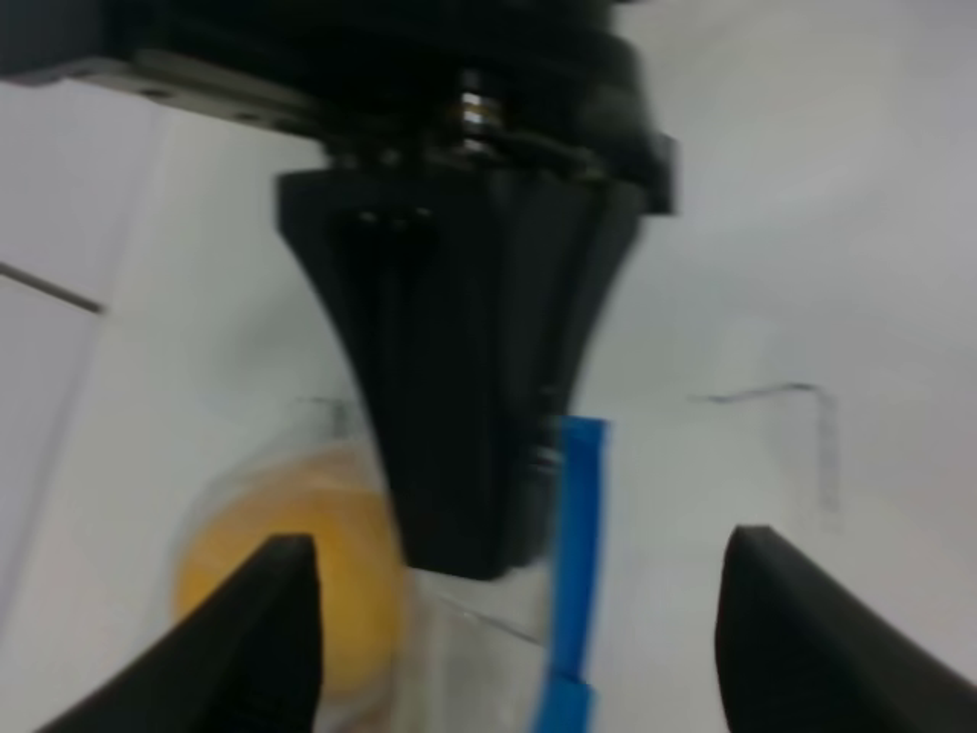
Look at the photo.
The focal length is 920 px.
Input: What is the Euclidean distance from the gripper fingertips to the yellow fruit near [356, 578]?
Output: About 149mm.
